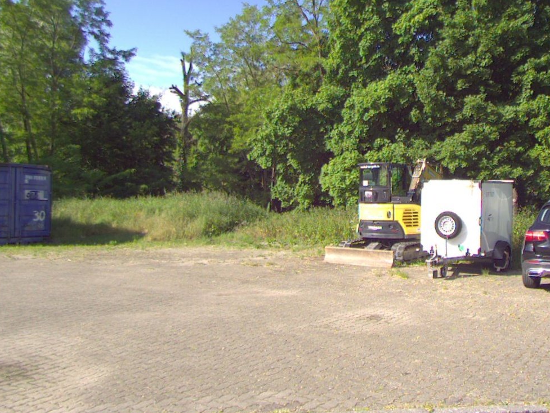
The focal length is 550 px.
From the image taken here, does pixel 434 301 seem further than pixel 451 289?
No

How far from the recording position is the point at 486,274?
10832 mm

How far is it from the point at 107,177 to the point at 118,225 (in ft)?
46.0

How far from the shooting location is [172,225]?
20586 millimetres

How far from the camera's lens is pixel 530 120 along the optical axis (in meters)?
21.7

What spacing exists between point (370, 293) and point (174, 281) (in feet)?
12.2

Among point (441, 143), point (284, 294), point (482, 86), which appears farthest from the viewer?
point (482, 86)

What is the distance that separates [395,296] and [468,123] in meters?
14.3

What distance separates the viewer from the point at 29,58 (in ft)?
109

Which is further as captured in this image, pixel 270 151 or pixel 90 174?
pixel 90 174

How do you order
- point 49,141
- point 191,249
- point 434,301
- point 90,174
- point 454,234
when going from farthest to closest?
1. point 49,141
2. point 90,174
3. point 191,249
4. point 454,234
5. point 434,301

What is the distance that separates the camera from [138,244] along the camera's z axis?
1737 centimetres

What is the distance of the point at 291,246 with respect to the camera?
1661 cm

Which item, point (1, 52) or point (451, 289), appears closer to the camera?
point (451, 289)

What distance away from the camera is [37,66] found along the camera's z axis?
126 ft

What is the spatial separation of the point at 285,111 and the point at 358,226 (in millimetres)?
15223

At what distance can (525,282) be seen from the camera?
9.82 metres

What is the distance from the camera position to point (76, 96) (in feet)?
110

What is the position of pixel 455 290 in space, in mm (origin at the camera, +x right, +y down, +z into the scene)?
(3065, 1365, 9142)

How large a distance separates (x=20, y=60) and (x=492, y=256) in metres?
29.7

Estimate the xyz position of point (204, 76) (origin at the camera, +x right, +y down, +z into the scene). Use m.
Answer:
(-4.25, -7.69, 34.74)

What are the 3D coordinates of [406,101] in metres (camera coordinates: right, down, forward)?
(6.73, -5.14, 27.63)

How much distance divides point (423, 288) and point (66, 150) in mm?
31006
